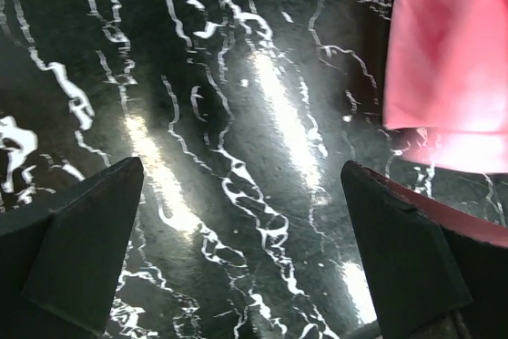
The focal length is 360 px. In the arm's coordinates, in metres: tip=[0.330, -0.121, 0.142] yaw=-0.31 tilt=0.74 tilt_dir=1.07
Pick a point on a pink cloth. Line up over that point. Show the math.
Pink cloth: pixel (461, 78)
Spot straight below the gripper: (216, 124)
Gap right in the picture ≈ 0.154 m
Gap up in the picture ≈ 0.039 m
Picture right, in the arm's axes = (cos(yaw), sin(yaw)) = (cos(-0.31), sin(-0.31)) = (0.952, -0.305)
Picture up, in the arm's axes = (-sin(yaw), cos(yaw)) = (0.305, 0.952)
Move = gap right * picture right + gap up * picture up = 0.154 * (0.952, -0.305) + 0.039 * (0.305, 0.952) = (0.159, -0.010) m
New position = tip + move = (0.330, -0.121) + (0.159, -0.010) = (0.489, -0.131) m
Length of the move = sqrt(0.159^2 + (-0.010)^2) = 0.159 m
Already lined up (within 0.02 m)? 0.159 >= 0.02, so no
